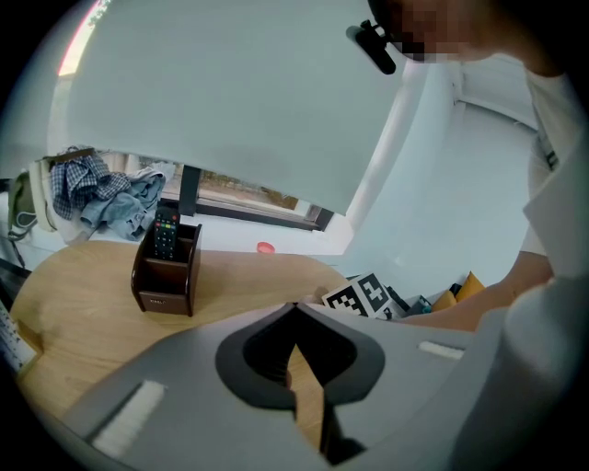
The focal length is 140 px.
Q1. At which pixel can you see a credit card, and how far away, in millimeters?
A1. I'd need a view that shows the credit card, and this one doesn't.

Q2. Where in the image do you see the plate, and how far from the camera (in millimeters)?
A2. I can't see the plate here.

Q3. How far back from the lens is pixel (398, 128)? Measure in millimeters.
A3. Approx. 637 millimeters

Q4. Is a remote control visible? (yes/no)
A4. Yes

